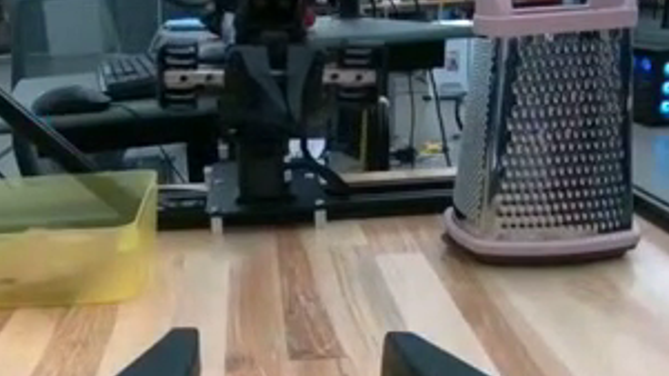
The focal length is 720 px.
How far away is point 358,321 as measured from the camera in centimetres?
54.3

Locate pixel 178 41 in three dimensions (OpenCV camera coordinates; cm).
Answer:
(-12.2, -11.3, 55.7)

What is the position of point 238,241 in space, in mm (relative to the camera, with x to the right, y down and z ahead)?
(-96, 53, 711)

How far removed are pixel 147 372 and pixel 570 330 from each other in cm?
48.4

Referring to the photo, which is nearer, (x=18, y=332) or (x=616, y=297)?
(x=18, y=332)

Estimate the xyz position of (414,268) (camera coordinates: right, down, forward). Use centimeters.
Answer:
(6.6, 7.0, 63.6)

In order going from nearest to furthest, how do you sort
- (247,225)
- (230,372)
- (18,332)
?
(230,372)
(18,332)
(247,225)

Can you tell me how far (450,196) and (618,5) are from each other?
0.258 meters

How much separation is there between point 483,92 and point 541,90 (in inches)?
1.75

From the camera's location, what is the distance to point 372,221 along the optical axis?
0.761 metres

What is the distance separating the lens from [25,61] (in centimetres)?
193.1

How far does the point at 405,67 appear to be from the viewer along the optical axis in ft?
4.161

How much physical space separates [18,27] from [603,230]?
1845 mm

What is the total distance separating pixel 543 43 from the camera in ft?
1.979

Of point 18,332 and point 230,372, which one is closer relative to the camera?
point 230,372

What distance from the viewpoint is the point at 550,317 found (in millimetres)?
545

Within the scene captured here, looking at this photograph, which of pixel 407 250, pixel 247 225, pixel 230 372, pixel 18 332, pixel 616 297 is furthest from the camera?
pixel 247 225

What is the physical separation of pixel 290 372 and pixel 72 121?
2.394 ft

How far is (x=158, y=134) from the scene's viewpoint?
3.626ft

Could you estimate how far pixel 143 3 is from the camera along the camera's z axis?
2.005 m

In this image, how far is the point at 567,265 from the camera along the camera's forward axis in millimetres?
635

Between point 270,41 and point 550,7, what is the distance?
21.8 cm

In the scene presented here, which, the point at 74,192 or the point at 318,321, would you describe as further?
the point at 74,192
